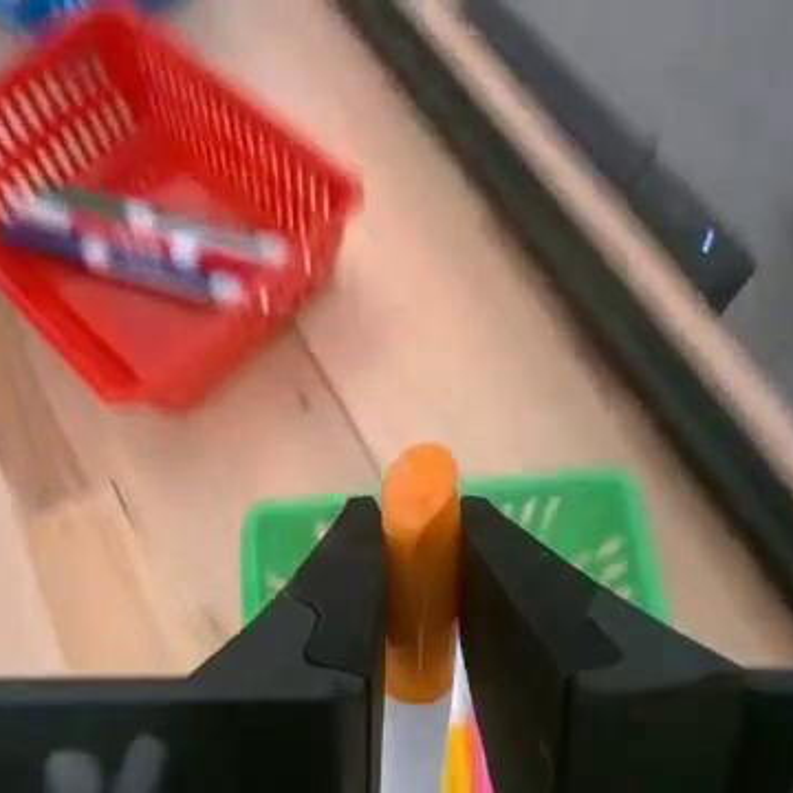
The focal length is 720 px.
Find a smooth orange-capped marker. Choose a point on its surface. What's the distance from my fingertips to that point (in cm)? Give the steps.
Where the fingertips would meet: at (416, 521), depth ≈ 10.9 cm
Smooth orange-capped marker: at (421, 514), depth ≈ 8.9 cm
Forward = object depth − fingertip depth = 8.9 − 10.9 = -2.0 cm
Right of the fingertips ≈ -0.1 cm
Down from the fingertips ≈ -0.4 cm
Total distance = √(forward² + right² + down²) = √((-2.0)² + (-0.1)² + (-0.4)²) = 2.0 cm
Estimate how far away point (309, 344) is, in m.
0.29
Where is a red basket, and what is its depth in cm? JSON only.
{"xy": [109, 117], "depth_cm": 31.8}
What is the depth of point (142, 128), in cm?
32.8
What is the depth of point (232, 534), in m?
0.26
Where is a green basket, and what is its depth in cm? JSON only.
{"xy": [578, 509], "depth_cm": 21.2}
